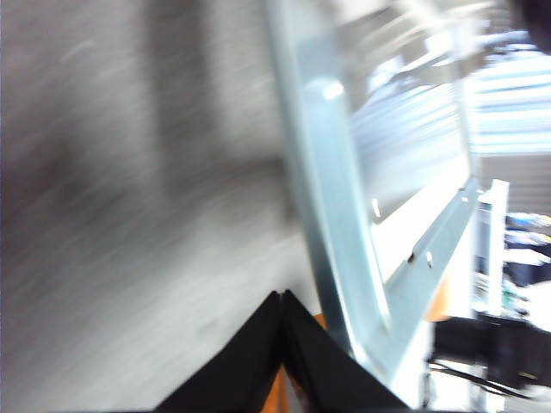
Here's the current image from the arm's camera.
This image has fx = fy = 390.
measured depth of point x=250, y=195 - 178 millimetres
foreground pick, point x=524, y=327 vs the open door at x=339, y=216 - The open door at x=339, y=216
foreground pick, point x=363, y=341 vs point x=63, y=224 - Point x=63, y=224
point x=106, y=294 or point x=6, y=57 farther away - Point x=106, y=294
camera depth of point x=272, y=152 - 194 millimetres
line length point x=106, y=294 to the open door at x=339, y=216 - 90 millimetres
